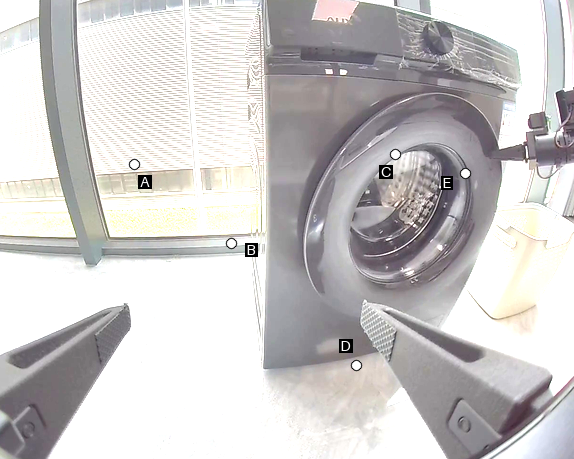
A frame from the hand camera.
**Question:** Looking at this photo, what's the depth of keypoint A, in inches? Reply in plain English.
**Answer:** Keypoint A sits about 36.1 inches away.

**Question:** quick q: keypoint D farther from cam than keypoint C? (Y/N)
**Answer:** Y.

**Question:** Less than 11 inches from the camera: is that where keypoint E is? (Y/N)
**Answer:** N.

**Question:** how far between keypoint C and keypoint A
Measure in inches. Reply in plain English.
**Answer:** That's roughly 39.5 inches.

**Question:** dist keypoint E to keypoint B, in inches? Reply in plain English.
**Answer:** ~37.1 inches

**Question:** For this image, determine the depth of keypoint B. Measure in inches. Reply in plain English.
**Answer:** Around 44.9 inches.

